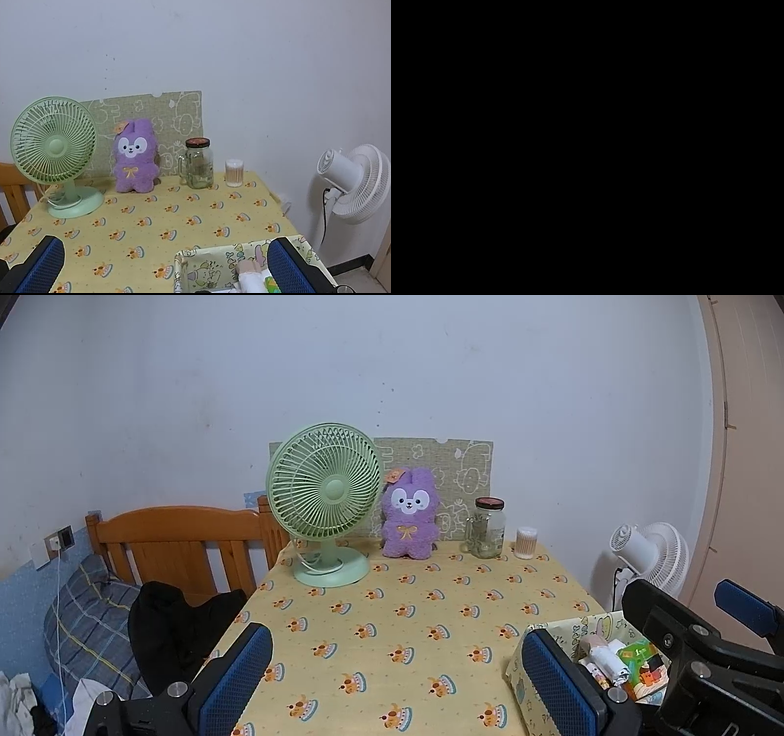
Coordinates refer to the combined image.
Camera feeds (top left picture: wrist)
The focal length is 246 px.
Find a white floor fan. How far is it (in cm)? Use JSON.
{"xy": [354, 182], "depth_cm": 63.2}
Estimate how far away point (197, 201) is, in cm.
65.6
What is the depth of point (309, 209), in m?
0.896
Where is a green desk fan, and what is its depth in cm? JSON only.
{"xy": [55, 149], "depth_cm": 51.5}
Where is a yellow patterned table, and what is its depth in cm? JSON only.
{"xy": [127, 253], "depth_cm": 47.8}
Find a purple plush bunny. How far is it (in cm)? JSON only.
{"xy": [135, 157], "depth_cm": 71.4}
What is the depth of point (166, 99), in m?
0.756
